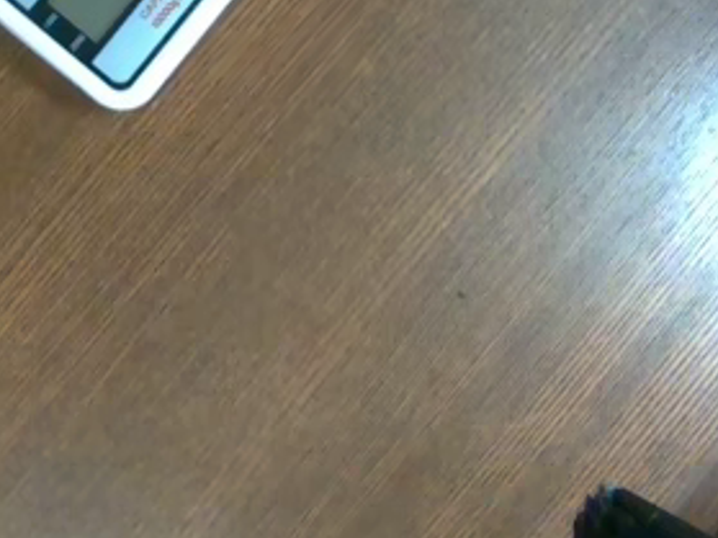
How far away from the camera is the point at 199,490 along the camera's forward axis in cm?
28.2

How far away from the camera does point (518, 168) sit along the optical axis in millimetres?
301

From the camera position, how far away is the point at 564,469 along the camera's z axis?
312 mm

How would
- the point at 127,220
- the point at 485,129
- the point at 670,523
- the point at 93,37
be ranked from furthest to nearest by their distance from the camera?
the point at 485,129
the point at 127,220
the point at 93,37
the point at 670,523

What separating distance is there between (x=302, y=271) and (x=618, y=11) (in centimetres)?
14.2

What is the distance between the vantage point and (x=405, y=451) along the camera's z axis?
298mm

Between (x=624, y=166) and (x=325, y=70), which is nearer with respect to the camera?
(x=325, y=70)

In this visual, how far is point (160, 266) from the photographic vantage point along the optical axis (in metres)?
0.274

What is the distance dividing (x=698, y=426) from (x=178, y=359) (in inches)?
7.26

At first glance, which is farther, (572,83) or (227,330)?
(572,83)

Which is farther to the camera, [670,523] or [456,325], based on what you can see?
[456,325]

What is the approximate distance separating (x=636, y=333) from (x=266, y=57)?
0.526 ft

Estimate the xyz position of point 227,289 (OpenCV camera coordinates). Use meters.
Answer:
(-0.045, 0.007, 0.280)

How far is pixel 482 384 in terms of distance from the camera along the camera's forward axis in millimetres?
303

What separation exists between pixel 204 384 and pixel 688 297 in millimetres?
172

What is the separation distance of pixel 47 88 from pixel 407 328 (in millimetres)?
146

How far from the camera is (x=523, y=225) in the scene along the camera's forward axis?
302 mm

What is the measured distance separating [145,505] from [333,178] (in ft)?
0.419

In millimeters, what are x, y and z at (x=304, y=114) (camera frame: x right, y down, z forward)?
(-19, -52, 282)

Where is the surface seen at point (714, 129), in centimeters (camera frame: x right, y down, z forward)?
(12.1, -4.9, 31.6)

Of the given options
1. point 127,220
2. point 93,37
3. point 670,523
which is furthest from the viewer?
point 127,220

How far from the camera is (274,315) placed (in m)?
0.284

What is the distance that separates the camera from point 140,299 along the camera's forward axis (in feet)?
0.896
